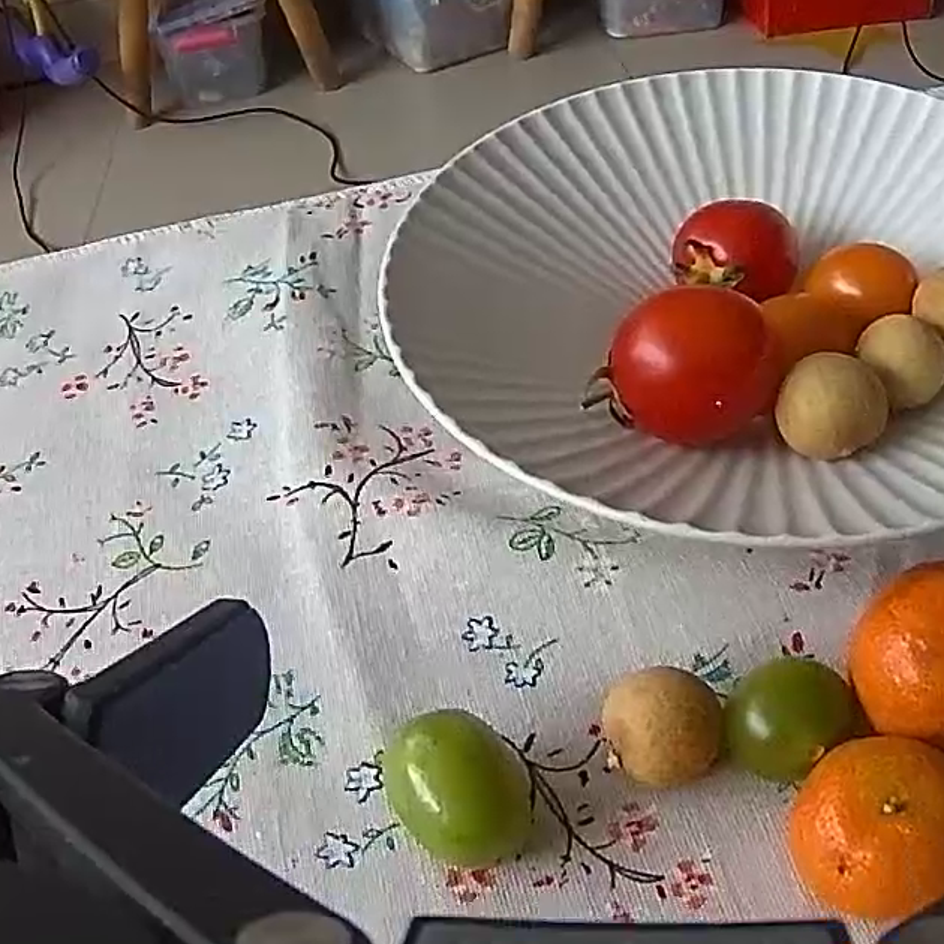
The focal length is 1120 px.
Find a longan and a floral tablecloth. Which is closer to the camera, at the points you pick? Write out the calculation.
Longan: at (661, 725), depth ~ 21.2 cm
Floral tablecloth: at (62, 415), depth ~ 31.6 cm
Compare the depths: 21.2 < 31.6
Closer to the camera: longan
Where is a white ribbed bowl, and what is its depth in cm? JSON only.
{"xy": [511, 236], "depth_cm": 32.4}
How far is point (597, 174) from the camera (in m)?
0.348
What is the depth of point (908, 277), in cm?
29.6
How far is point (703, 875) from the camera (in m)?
0.206
